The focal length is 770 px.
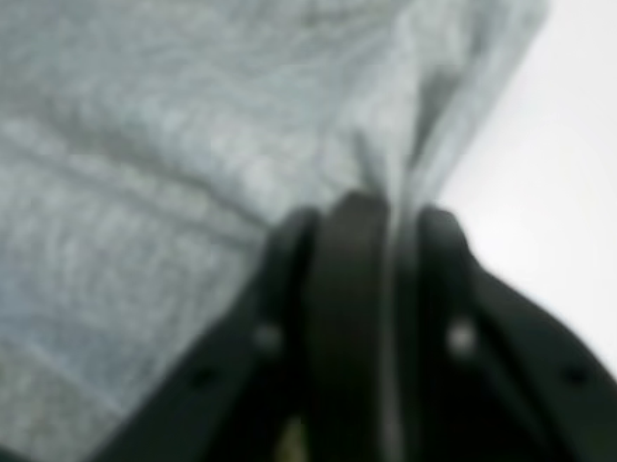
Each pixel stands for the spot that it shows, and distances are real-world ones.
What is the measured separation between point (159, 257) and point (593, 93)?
0.372 feet

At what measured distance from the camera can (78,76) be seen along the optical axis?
0.170 m

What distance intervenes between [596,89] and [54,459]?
5.97 inches

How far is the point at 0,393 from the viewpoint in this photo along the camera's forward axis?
0.532 ft

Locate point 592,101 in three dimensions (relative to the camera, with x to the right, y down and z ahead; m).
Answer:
(0.072, -0.032, 0.190)

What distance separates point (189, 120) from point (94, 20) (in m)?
0.034

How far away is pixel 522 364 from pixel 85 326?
0.339ft

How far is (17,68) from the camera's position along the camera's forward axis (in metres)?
0.173

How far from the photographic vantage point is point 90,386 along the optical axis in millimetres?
159

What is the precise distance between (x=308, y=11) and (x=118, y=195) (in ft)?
0.186

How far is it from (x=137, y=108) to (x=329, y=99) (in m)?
0.039

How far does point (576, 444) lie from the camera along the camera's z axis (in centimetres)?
6.9

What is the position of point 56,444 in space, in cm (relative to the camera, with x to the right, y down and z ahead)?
(-5.0, 4.4, 16.0)

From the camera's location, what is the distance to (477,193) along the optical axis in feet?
0.625

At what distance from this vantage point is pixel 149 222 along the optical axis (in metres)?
0.160

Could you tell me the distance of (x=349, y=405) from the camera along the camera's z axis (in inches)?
3.67

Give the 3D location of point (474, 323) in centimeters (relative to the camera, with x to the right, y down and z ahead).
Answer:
(2.0, 1.1, 9.1)

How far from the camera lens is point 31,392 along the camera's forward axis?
16.1cm
